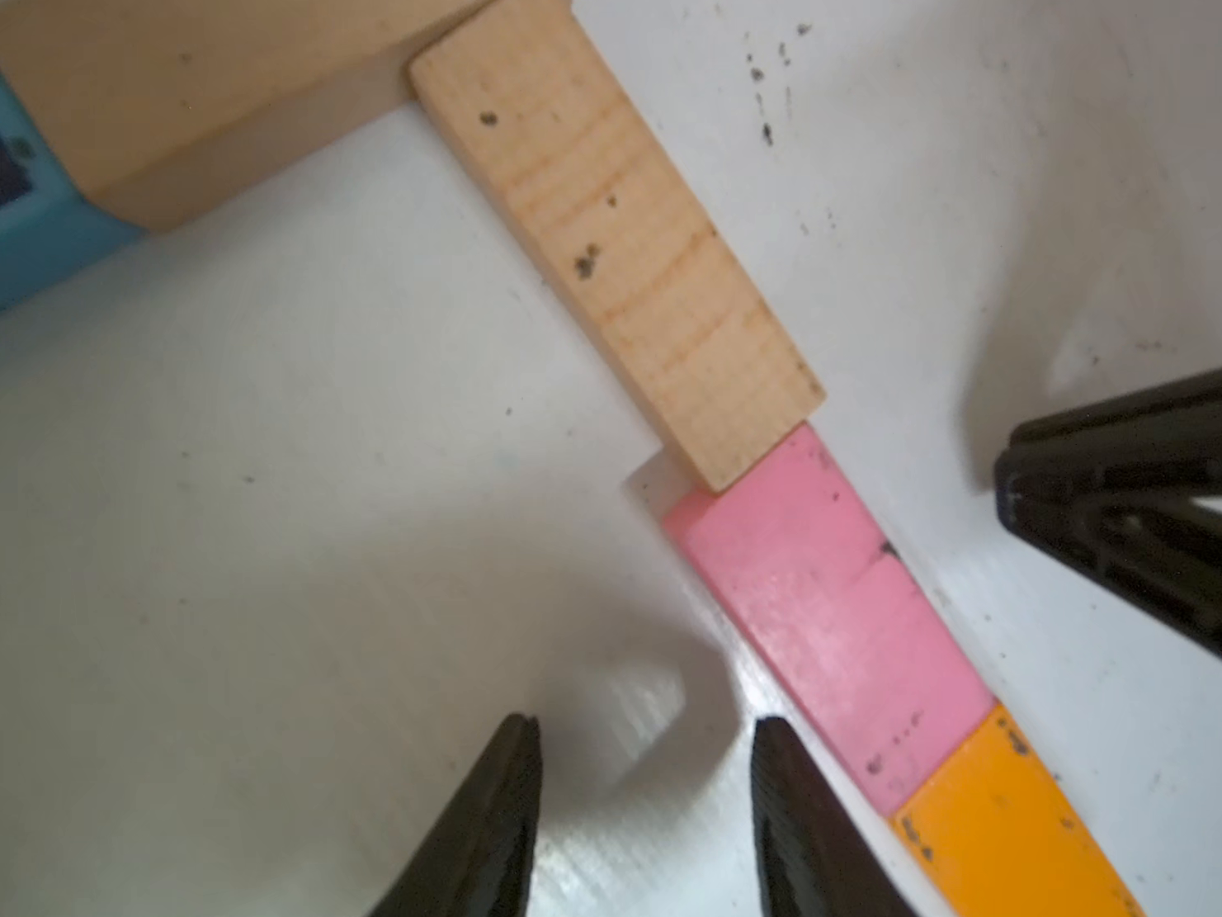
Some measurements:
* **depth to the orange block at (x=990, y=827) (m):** 0.098
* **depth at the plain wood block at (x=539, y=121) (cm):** 8.2
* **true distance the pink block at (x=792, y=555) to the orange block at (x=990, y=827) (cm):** 6.1
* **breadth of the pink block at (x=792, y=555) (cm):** 2.8
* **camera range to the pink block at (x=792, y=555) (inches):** 3.6
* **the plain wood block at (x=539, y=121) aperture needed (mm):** 25
